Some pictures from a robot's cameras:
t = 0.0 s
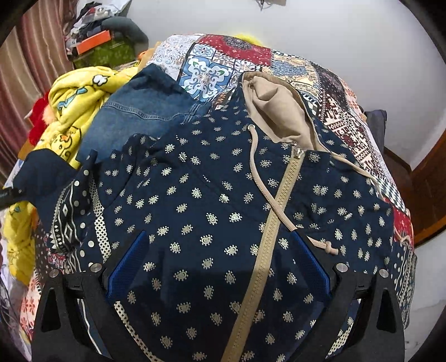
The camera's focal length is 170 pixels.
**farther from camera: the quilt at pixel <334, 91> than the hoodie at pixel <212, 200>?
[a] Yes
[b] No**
a

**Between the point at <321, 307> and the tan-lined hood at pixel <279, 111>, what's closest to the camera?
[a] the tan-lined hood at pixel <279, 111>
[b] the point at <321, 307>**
b

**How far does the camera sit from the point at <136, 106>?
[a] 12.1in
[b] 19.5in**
a

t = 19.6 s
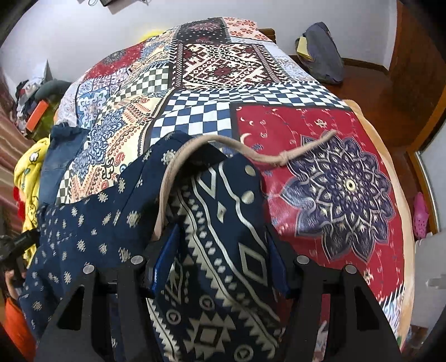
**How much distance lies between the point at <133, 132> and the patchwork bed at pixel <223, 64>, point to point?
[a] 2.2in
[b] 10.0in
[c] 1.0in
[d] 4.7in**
b

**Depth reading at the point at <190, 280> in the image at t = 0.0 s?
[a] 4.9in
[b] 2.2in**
a

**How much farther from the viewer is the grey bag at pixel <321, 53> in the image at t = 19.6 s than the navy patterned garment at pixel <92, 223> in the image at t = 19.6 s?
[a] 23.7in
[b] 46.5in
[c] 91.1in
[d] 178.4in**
a

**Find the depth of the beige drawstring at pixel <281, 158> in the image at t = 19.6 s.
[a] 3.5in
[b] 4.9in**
b

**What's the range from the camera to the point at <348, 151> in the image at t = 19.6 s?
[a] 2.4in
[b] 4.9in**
b

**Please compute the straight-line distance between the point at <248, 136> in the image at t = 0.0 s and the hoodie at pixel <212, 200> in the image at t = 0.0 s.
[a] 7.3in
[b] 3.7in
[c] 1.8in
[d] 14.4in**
b

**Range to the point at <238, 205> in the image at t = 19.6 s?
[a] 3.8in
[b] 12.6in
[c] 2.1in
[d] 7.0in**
a

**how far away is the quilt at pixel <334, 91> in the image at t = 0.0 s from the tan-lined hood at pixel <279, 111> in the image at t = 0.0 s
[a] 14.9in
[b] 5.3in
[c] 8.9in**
a

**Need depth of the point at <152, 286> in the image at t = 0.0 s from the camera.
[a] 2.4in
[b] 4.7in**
b

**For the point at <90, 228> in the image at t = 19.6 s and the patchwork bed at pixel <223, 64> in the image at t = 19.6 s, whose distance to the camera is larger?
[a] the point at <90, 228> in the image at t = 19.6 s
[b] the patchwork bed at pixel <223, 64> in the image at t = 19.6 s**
b

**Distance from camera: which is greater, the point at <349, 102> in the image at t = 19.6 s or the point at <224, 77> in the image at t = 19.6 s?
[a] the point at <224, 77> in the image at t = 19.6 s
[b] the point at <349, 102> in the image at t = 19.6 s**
a

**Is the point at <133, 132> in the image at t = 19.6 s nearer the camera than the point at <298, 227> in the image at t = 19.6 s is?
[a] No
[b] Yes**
a

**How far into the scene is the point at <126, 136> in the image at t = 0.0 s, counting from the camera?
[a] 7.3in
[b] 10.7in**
b

